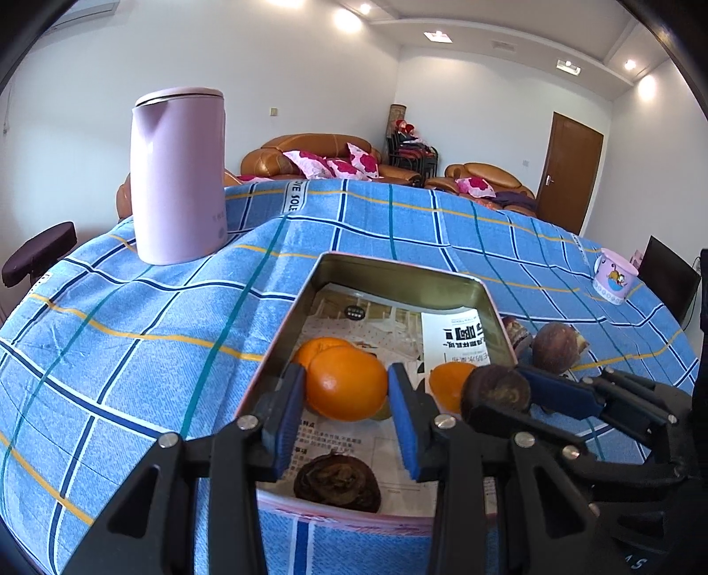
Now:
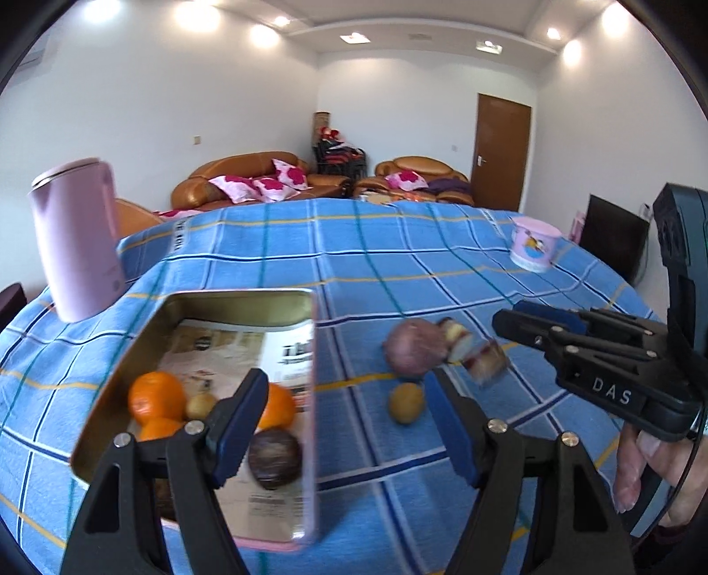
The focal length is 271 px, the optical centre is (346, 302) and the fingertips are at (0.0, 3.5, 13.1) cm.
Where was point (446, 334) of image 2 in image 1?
[577, 342]
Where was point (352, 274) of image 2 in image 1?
[480, 271]
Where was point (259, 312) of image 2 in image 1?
[415, 291]
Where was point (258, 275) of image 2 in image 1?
[390, 253]
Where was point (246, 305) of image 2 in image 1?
[406, 281]
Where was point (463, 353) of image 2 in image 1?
[579, 361]
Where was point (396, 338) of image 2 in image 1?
[551, 337]
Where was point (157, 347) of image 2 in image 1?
[305, 308]
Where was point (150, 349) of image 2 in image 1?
[302, 309]
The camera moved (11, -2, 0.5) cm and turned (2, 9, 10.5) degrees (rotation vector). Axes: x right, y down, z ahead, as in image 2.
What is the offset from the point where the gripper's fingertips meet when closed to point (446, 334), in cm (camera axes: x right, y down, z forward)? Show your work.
In image 1: (577, 342)
Lens distortion: too large to triangulate
Depth by eye: about 22.1 cm
Right of the camera: about 8.7 cm
Down from the camera: about 2.7 cm
Offset = (right, down, depth) - fingertips = (8.7, 2.7, 22.1) - (0.0, 3.5, 13.1) = (8.7, -0.8, 9.0) cm
Between the fingers? no
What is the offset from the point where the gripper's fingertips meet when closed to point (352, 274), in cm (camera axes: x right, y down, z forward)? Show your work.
In image 1: (480, 271)
Lens distortion: too large to triangulate
Depth by eye: about 35.8 cm
Right of the camera = (x - centre x) * depth / focal length = (352 - 346) * 35.8 / 271 = 0.8 cm
Down from the camera = (y - centre y) * depth / focal length = (274 - 302) * 35.8 / 271 = -3.7 cm
Offset = (right, down, depth) - fingertips = (0.8, -3.7, 35.8) - (0.0, 3.5, 13.1) = (0.8, -7.2, 22.7) cm
Between the fingers? no
